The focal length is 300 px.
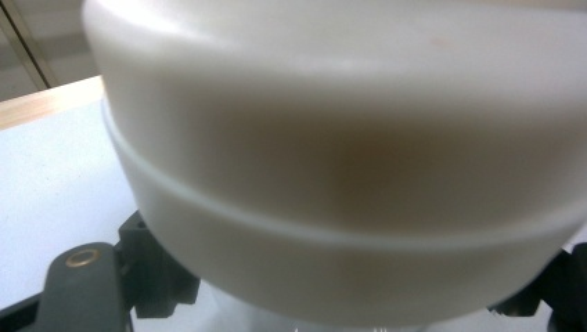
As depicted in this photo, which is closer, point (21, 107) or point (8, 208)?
point (8, 208)

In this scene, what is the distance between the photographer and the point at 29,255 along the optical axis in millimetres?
136

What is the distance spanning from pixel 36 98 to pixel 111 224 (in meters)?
0.223

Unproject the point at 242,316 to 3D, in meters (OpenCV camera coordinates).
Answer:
(-0.018, 0.053, 0.106)

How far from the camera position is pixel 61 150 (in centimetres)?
19.2

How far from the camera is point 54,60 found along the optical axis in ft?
3.618

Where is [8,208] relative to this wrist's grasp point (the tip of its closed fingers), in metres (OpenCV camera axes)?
(-0.158, 0.014, 0.042)

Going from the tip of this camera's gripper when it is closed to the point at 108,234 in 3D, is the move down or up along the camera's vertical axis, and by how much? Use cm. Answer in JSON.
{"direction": "down", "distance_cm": 2.6}

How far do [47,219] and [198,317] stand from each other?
4.05 inches

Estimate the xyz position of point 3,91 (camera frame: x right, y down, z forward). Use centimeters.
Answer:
(-100.0, -25.6, 103.0)

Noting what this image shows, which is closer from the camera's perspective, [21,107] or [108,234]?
[108,234]

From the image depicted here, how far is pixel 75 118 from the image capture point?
220 mm

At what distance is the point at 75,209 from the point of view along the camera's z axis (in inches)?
6.15

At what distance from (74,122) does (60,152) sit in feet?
0.122

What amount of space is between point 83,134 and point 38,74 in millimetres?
1218

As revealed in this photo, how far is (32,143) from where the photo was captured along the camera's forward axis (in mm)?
197

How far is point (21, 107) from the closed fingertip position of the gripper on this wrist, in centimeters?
30.8

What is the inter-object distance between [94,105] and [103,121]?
0.027 m

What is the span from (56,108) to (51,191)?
15.2cm

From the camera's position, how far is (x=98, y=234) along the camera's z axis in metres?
0.145

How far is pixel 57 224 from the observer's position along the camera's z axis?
148 millimetres

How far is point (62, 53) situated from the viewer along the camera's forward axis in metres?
1.113

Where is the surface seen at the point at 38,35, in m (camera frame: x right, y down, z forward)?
(-0.889, -0.456, 1.038)
